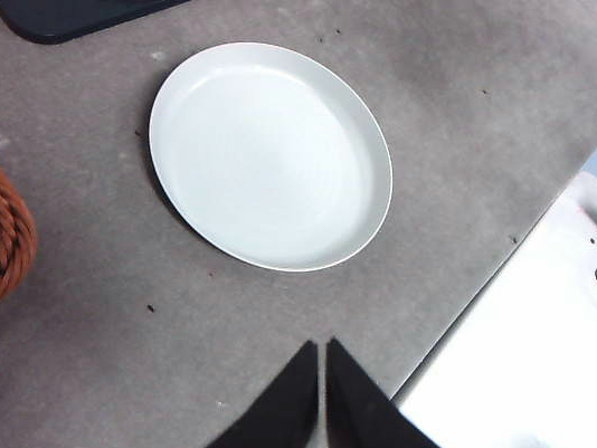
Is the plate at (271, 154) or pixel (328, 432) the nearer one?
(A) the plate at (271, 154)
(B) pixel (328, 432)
B
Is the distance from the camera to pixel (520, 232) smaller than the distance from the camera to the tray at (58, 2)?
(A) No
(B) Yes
A
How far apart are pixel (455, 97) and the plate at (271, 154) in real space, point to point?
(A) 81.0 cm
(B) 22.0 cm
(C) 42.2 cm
B
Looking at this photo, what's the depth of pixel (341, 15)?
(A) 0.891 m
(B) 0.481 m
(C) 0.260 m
B
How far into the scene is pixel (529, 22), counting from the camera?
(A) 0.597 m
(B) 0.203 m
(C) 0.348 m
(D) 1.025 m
A
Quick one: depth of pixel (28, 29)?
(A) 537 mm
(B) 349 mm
B
